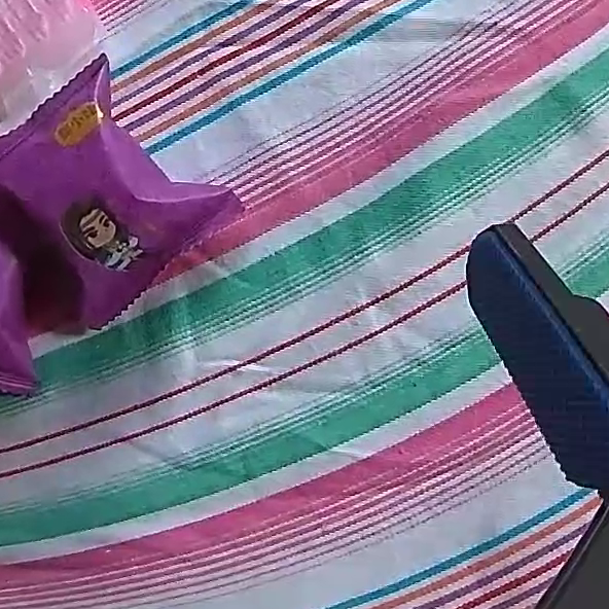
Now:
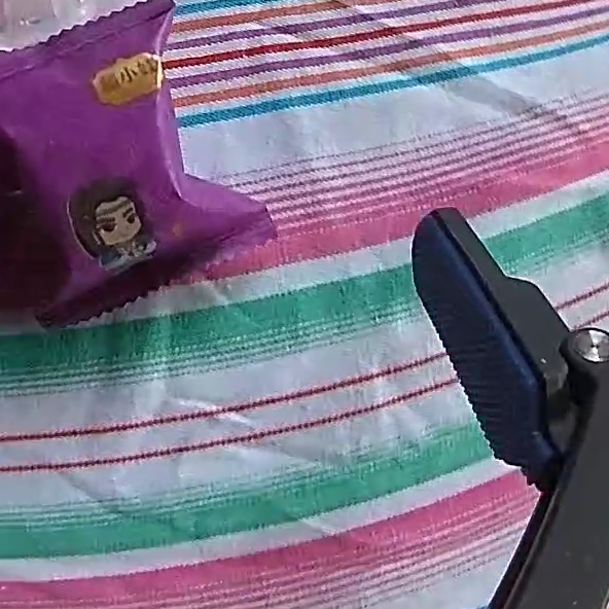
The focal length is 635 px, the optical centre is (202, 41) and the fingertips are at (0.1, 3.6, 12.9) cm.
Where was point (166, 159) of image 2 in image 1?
[121, 172]
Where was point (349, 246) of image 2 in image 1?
[317, 201]
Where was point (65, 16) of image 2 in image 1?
[42, 95]
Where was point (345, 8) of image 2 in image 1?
[270, 7]
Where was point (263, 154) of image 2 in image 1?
[230, 149]
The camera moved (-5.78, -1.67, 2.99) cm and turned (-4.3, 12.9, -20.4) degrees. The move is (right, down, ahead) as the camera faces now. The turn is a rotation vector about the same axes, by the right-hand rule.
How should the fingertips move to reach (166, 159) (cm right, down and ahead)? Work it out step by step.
Same point in image 1: (121, 172)
Lens distortion: small
Without the rotation = (121, 172) rotated by (4.3, -12.9, 20.4) degrees = (-62, 66)
Shift in x = -62 - 166 = -228 px
Pixels from centre = -62 - 202 = -264 px
Depth = (focal length × move right - pixels from centre × move ahead) / shift = (635 × (-5.78) - (-264) × 2.99) / (-228) = (-3670.3 - (-789.36)) / (-228) = -2880.94 / (-228) = 12.6 cm
Right of the camera = (x - centre x) × depth / focal length = (166 - 202) × 12.6 / 635 = -0.7 cm
Down from the camera = (y - centre y) × depth / focal length = (159 - 41) × 12.6 / 635 = 2.3 cm
Offset = (right, down, depth) - fingertips = (-0.7, 2.3, 12.6) - (0.1, 3.6, 12.9) = (-0.8, -1.3, -0.3) cm
If I closed now, would that point be between the fingertips? maybe
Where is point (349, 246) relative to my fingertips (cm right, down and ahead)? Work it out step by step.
Same point in image 1: (317, 201)
Lens distortion: noticeable, but triangulation still works here
Without the rotation = (317, 201) rotated by (4.3, -12.9, 20.4) degrees = (122, 155)
Shift in x = 122 - 349 = -227 px
Pixels from centre = 122 - 202 = -80 px
Depth = (focal length × move right - pixels from centre × move ahead) / shift = (635 × (-5.78) - (-80) × 2.99) / (-227) = (-3670.3 - (-239.2)) / (-227) = -3431.1 / (-227) = 15.1 cm
Right of the camera ≈ 3.7 cm
Down from the camera ≈ 5.1 cm
Offset = (right, down, depth) - fingertips = (3.7, 5.1, 15.1) - (0.1, 3.6, 12.9) = (3.6, 1.5, 2.2) cm
If I closed now, would that point be between the fingertips? no
